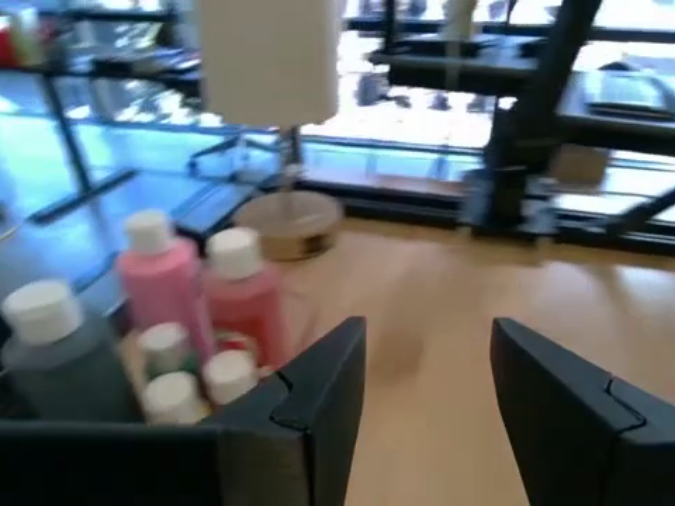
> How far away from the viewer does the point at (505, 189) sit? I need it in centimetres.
58.6 cm.
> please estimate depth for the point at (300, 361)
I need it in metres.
Depth: 0.080 m.
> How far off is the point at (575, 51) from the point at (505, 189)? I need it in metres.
0.180 m or so.
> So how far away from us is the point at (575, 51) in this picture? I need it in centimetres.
Roughly 47.9 cm from the viewpoint.
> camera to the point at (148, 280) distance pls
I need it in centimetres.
Depth: 31.0 cm.
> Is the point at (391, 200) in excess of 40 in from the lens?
No.
